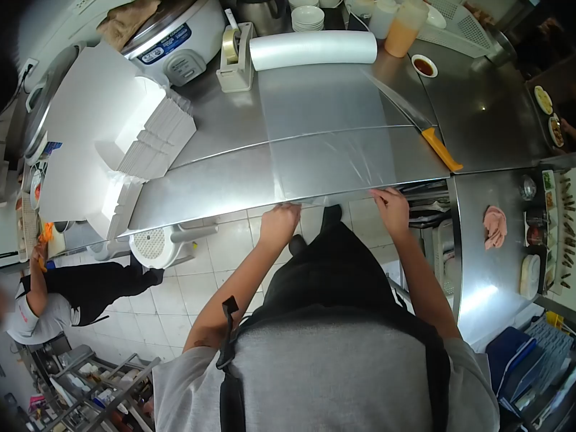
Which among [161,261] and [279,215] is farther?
[161,261]

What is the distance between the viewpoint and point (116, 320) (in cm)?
143.0

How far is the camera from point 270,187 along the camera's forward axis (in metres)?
0.502

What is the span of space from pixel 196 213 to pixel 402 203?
0.494m

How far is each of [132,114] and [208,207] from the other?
1.065 feet

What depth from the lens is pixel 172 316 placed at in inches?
57.36

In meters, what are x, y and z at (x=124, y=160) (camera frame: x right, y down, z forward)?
(-0.335, -0.119, 0.355)

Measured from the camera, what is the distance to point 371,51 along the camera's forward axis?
407 mm

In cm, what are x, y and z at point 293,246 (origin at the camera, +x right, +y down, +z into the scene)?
(3.2, 16.9, 123.5)

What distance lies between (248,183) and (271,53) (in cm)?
32.6

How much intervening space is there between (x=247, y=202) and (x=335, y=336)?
1.233ft

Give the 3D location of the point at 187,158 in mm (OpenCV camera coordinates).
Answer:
(-265, -155, 530)

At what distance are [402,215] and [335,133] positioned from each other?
0.243 meters

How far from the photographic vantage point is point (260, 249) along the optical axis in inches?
17.41

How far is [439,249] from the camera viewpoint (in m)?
0.748

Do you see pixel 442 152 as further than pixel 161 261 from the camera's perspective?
No

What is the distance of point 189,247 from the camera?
4.461ft

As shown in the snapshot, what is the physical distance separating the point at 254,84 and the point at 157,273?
1.436 metres

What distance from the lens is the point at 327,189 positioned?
494mm

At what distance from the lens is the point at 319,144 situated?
492mm
